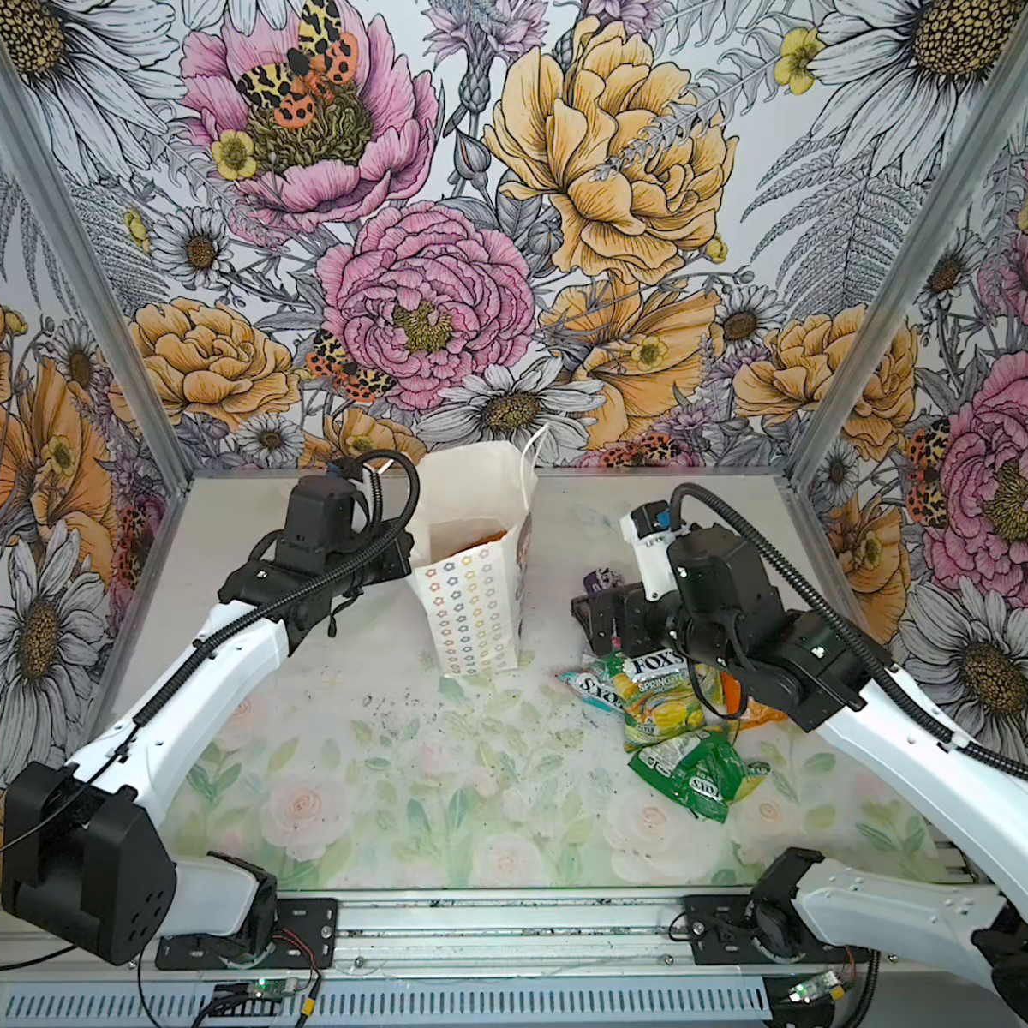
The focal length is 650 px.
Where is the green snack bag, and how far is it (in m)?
(703, 772), 0.834 m
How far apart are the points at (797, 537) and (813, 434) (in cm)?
19.1
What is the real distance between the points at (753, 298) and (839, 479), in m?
0.378
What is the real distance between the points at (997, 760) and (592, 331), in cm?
79.4
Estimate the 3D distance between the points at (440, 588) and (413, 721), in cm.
24.2
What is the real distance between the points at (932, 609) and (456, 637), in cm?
69.1
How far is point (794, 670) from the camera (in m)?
0.478
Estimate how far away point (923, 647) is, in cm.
95.5
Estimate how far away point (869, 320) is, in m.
1.025
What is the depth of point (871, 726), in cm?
45.2
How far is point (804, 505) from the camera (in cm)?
126.0
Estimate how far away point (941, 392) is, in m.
0.919
